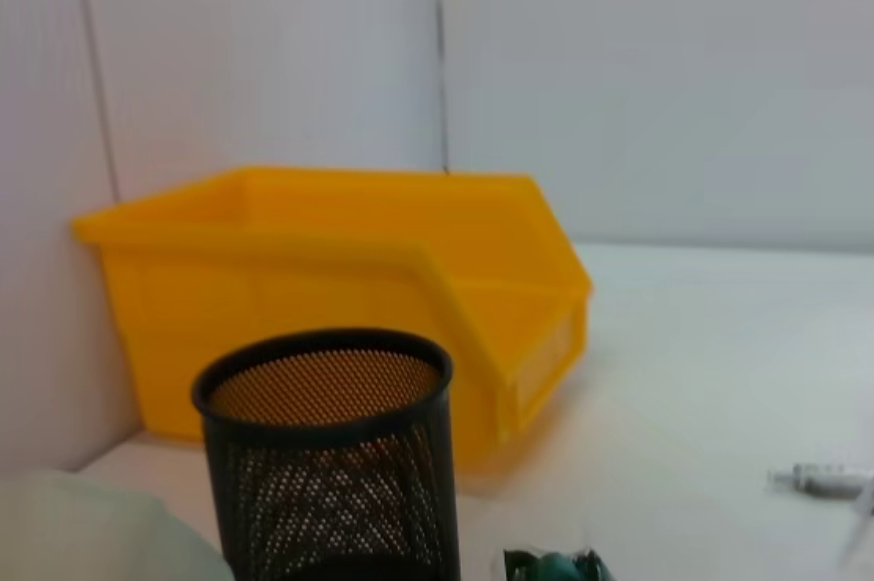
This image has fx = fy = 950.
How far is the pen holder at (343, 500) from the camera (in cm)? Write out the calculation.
True size ≈ 7.5 cm
Opposite edges: (218, 525), (455, 514)
Size in pixels = √((455 − 218)² + (525 − 514)²) = 237 px
Distance from the camera = focal length × true size ÷ size in pixels = 950 × 7.5 ÷ 237 = 30.1 cm
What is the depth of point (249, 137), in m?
0.583
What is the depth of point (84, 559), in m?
0.345
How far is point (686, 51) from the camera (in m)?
0.759
